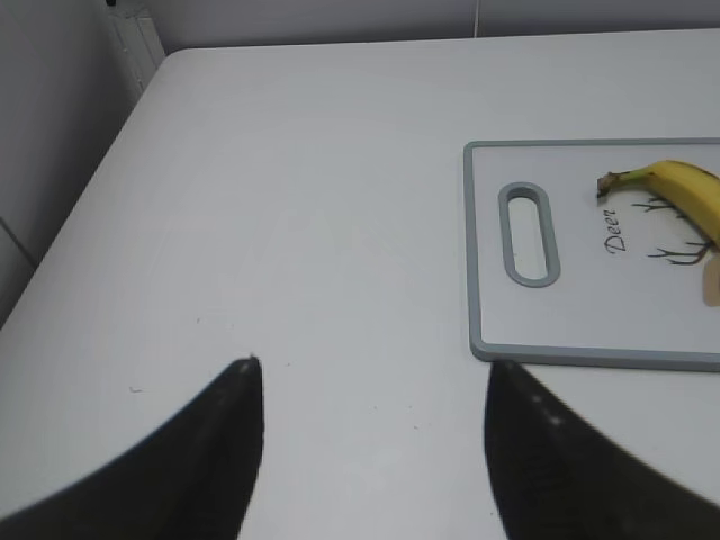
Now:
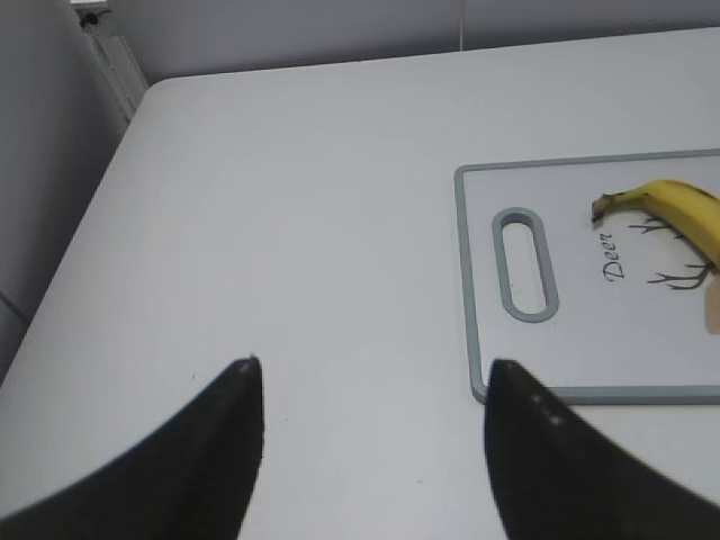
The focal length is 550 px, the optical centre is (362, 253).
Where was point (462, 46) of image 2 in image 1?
[477, 33]
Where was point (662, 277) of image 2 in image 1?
[662, 252]
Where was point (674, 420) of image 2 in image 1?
[668, 384]
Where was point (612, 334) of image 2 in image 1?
[611, 302]
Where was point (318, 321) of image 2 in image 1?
[323, 277]
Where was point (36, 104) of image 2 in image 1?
[56, 57]
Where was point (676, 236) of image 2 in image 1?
[678, 216]
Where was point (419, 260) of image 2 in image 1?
[424, 226]
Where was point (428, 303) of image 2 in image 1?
[431, 266]
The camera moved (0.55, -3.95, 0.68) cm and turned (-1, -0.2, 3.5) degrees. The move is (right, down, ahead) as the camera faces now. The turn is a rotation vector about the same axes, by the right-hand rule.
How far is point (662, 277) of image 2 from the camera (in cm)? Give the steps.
Same point in image 1: (662, 252)
Lens distortion: small
With the camera's turn undone = (662, 252) rotated by (1, 0.2, -3.5) degrees = (664, 224)
Parallax in y = 224 − 277 = -53 px
Pixels from centre = 224 − 253 = -29 px
Depth = (focal length × move down − pixels from centre × move ahead) / parallax = (550 × (-3.95) − (-29) × 0.68) / (-53) = (-2172.5 − (-19.72)) / (-53) = -2152.78 / (-53) = 40.6 cm
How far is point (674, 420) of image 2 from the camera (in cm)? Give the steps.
Same point in image 1: (668, 384)
Lens distortion: small
With the camera's turn undone = (668, 384) rotated by (1, 0.2, -3.5) degrees = (677, 355)
Parallax in y = 355 − 420 = -65 px
Pixels from centre = 355 − 253 = 102 px
Depth = (focal length × move down − pixels from centre × move ahead) / parallax = (550 × (-3.95) − 102 × 0.68) / (-65) = (-2172.5 − 69.36) / (-65) = -2241.86 / (-65) = 34.5 cm
